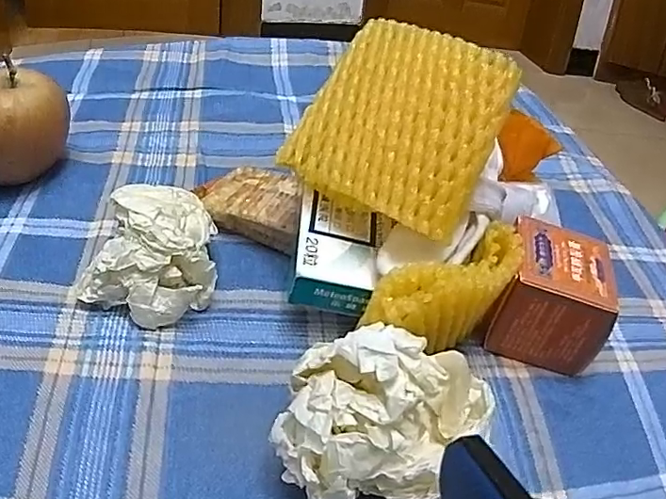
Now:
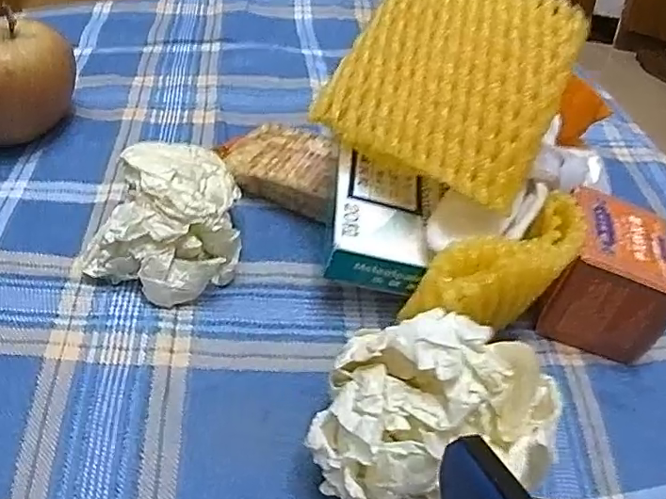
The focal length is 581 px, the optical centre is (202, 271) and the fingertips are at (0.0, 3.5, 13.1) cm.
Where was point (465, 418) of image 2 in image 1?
[403, 414]
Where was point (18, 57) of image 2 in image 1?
[18, 105]
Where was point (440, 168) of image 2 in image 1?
[387, 204]
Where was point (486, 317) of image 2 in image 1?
[429, 332]
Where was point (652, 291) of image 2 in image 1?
[588, 308]
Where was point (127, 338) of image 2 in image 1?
[117, 355]
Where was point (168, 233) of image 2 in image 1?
[152, 263]
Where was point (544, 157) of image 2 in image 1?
[483, 192]
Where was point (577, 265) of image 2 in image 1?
[516, 287]
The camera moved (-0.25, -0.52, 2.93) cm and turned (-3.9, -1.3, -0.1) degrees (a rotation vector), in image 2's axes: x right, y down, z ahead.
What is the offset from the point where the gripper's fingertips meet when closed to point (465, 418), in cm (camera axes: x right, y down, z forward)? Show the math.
In image 1: (403, 414)
Lens distortion: too large to triangulate
Depth ~ 12.6 cm
Right of the camera ~ 6.3 cm
Down from the camera ~ 3.5 cm
From the fingertips = (right, down, depth) - fingertips = (6.3, 3.5, 12.6) - (0.0, 3.5, 13.1) = (6.3, 0.0, -0.5) cm
Between the fingers? no
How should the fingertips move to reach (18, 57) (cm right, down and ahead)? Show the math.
In image 1: (18, 105)
Lens distortion: too large to triangulate
Depth ~ 25.0 cm
Right of the camera ~ -8.6 cm
Down from the camera ~ -10.0 cm
From the fingertips = (right, down, depth) - fingertips = (-8.6, -10.0, 25.0) - (0.0, 3.5, 13.1) = (-8.6, -13.5, 11.9) cm
Between the fingers? no
